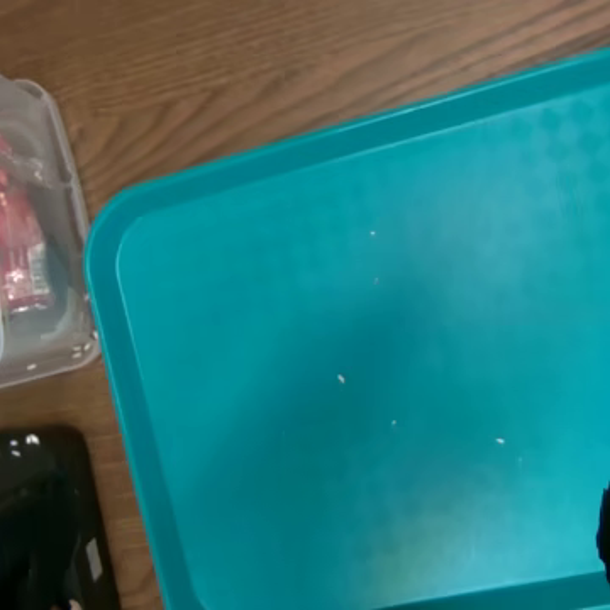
the teal plastic tray seen at column 483, row 304 z-depth = 32.0 cm
the teal plastic tray seen at column 483, row 304 left or right of hand = Right
